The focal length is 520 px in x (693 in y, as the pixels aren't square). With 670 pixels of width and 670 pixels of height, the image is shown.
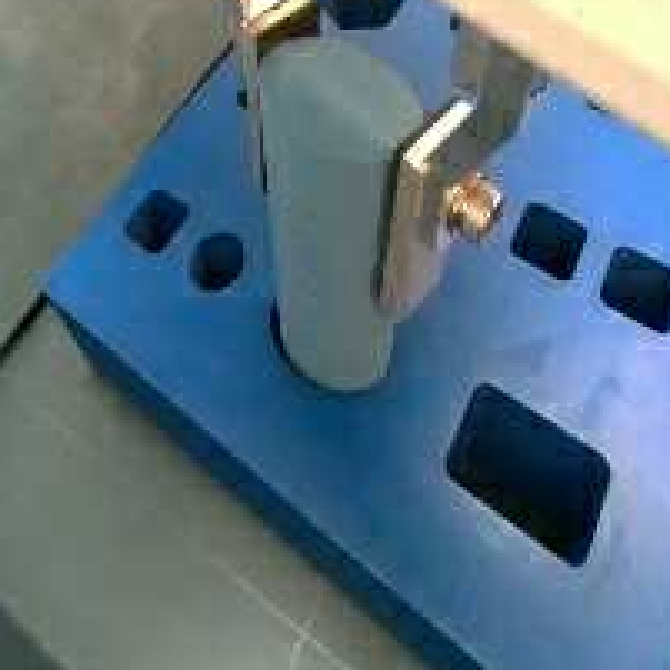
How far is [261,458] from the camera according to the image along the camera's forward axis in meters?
0.165

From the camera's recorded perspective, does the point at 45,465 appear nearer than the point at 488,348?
No

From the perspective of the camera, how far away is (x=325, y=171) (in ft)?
0.374

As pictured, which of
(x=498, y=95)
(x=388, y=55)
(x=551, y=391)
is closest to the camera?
(x=498, y=95)

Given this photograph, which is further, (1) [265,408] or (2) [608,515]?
(1) [265,408]

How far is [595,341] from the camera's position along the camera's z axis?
0.174m

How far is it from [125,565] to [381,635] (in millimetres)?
101

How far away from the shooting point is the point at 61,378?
240 mm

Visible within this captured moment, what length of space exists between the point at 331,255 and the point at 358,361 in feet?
0.123

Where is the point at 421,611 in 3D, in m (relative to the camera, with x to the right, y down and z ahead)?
(0.024, 0.057, 0.144)

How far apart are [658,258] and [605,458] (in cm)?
6.5

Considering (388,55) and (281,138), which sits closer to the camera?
(281,138)

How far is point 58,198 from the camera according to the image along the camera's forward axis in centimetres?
26.2

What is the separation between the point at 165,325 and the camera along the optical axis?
18.9cm

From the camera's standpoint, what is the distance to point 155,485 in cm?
21.5

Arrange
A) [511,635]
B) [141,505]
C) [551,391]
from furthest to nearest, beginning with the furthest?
[141,505] → [551,391] → [511,635]

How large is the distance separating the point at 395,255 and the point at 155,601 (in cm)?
14.2

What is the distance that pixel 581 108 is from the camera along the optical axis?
221mm

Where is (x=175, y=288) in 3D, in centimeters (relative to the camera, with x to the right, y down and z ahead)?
(-6.1, -1.3, 19.5)

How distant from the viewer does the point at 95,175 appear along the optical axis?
0.274 metres

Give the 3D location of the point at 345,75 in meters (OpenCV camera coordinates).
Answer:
(0.002, -0.046, 0.124)

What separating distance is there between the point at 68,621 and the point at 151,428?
0.211 feet

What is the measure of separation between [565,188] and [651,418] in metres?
0.074
